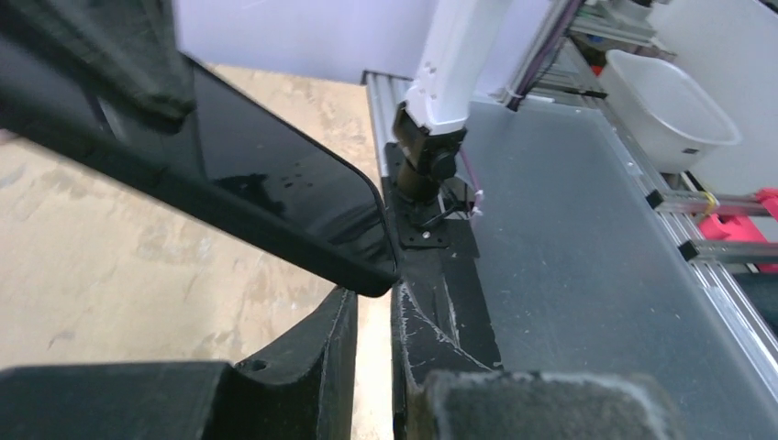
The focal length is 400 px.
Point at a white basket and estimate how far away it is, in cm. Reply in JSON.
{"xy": [687, 132], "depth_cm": 99.5}
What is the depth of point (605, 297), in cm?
56.3
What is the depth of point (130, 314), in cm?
39.2
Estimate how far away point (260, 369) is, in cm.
7.0
